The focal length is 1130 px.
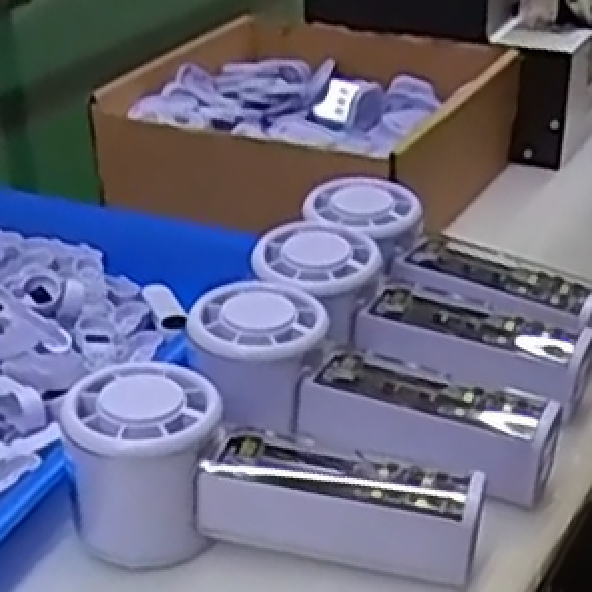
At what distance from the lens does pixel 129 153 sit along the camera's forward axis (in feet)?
2.18

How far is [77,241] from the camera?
636 mm

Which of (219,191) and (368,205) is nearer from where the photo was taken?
(368,205)

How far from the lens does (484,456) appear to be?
43.3 centimetres

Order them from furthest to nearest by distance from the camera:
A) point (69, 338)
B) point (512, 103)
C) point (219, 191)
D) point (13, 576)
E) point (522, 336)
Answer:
point (512, 103) > point (219, 191) > point (69, 338) > point (522, 336) > point (13, 576)

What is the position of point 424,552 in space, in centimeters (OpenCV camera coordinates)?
(4.5, 9.0, 38.9)

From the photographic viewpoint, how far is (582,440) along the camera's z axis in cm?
48.0

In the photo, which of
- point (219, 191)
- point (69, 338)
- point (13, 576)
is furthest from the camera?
point (219, 191)

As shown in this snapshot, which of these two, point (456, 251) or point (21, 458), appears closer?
point (21, 458)

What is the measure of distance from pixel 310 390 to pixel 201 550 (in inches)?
3.17

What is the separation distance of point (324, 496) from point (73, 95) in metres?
0.91

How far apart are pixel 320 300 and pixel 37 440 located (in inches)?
5.18

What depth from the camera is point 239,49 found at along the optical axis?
790 mm

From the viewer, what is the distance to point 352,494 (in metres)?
0.39

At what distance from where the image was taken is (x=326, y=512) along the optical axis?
395mm

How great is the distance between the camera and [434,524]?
38.5cm

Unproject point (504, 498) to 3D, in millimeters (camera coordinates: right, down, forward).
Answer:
(81, 79, 434)

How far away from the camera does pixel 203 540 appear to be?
0.41m

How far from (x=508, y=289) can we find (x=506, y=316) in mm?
31

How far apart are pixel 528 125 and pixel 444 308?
269 mm

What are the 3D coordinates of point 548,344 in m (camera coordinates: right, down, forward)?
(0.106, 0.021, 0.478)

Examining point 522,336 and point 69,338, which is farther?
point 69,338

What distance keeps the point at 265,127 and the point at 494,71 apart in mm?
146
